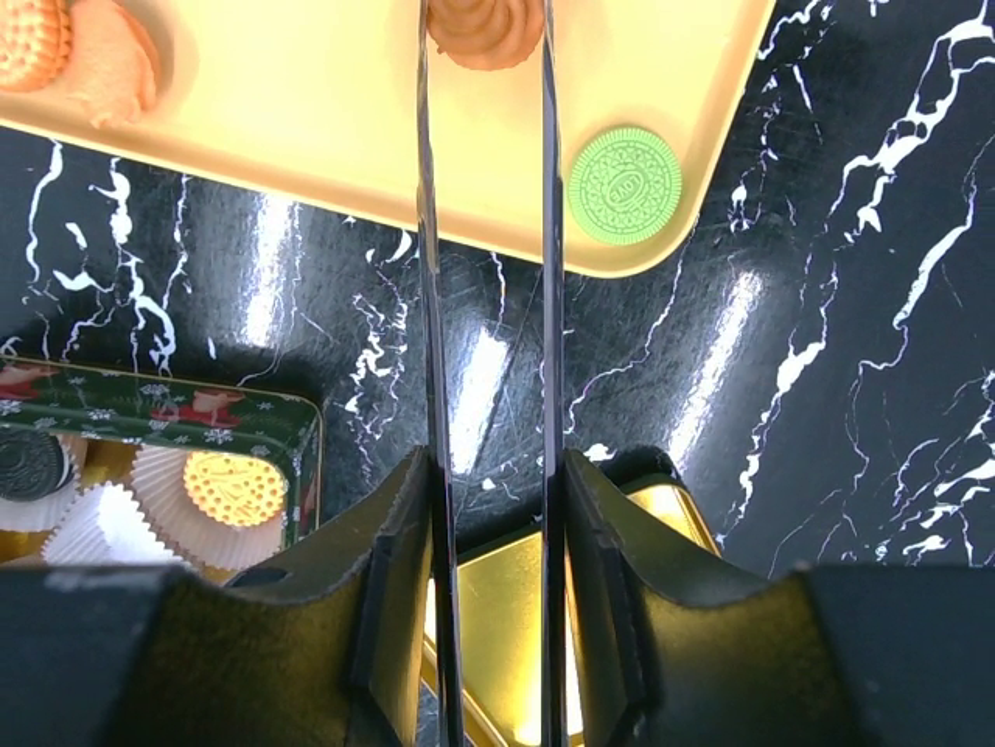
Prompt: If this picture were projected onto a screen, which side would the yellow tray at <288, 97> be on for the audience in front: left or right?
A) right
B) left
Response: B) left

Prompt: If the orange cookie at <36, 35> were shoved to the left across the picture, would it head toward the middle or the edge?
A) the edge
B) the middle
Response: A) the edge

Prompt: Suppose the orange cookie at <36, 35> gets nudged to the left in the picture; would it end up more centred?
A) yes
B) no
Response: B) no

